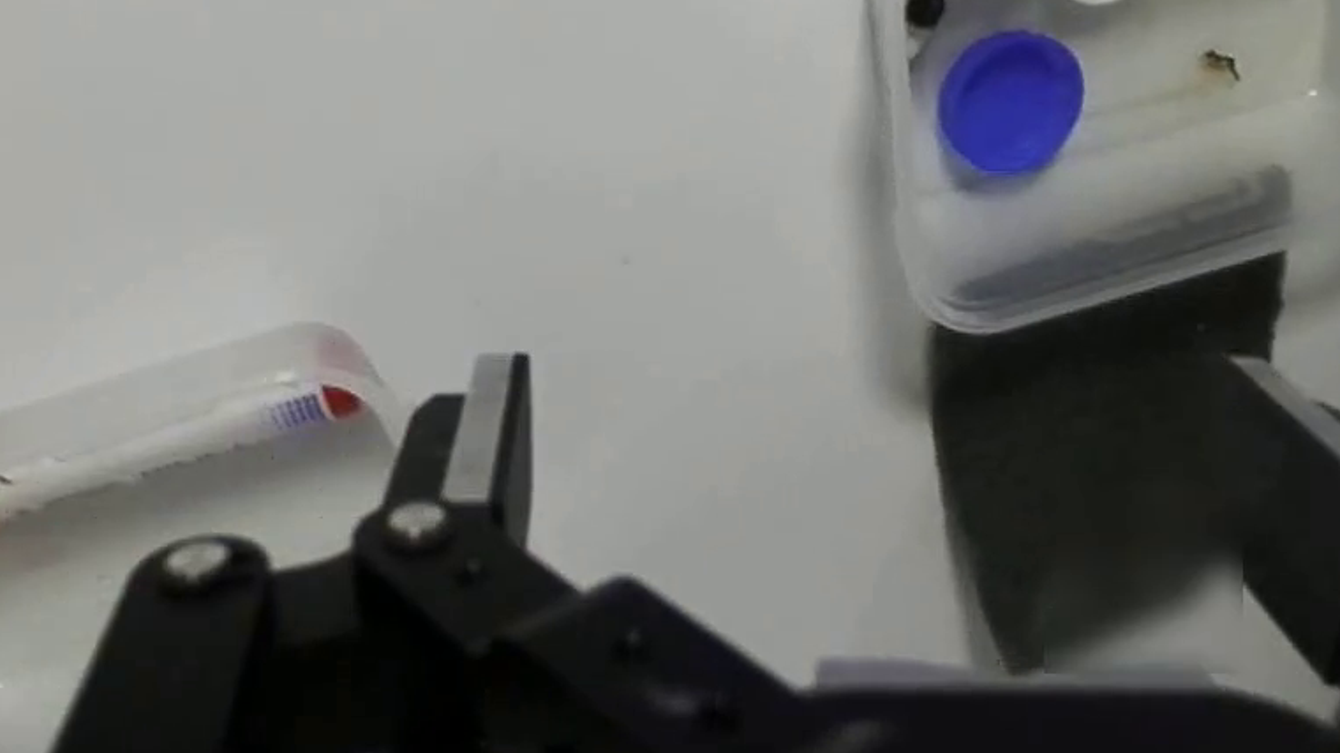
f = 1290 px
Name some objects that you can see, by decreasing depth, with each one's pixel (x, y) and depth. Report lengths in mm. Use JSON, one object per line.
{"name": "black cloth", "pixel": [1086, 484], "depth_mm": 427}
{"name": "blue bottle cap", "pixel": [1009, 103], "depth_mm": 351}

